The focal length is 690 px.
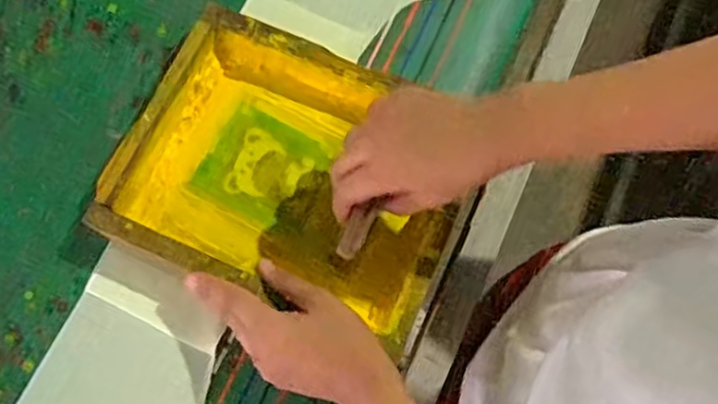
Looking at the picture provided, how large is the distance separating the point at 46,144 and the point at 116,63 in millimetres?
105

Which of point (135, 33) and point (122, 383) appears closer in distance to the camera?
point (122, 383)

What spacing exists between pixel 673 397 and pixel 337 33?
48.7 centimetres

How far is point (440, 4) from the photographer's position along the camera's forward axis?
72.8cm

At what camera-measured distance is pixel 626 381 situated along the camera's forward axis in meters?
0.373

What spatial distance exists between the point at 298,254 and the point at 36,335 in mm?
245

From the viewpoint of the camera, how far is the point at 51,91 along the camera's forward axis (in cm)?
65.7

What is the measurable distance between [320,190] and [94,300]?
0.753 feet

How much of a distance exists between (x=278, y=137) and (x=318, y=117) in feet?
0.147

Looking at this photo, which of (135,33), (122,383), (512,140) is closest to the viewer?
(512,140)

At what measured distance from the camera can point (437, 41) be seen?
72.4cm

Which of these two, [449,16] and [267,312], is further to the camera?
[449,16]

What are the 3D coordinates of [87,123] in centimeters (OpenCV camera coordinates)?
(-26.5, -7.7, 65.6)

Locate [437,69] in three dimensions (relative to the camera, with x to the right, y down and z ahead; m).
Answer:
(0.080, -0.137, 0.725)

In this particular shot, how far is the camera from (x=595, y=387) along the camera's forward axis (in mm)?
387

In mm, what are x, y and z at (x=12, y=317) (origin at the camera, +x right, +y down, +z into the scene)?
(-313, 105, 605)

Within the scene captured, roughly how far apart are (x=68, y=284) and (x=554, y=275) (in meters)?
0.428

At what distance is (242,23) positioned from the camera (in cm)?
64.2

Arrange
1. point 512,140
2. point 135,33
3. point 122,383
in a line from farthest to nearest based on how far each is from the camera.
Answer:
point 135,33 → point 122,383 → point 512,140

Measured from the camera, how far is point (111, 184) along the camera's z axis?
589mm

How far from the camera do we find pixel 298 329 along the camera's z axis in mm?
546

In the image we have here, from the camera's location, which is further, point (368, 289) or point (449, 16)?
point (449, 16)

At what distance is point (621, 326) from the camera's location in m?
0.414
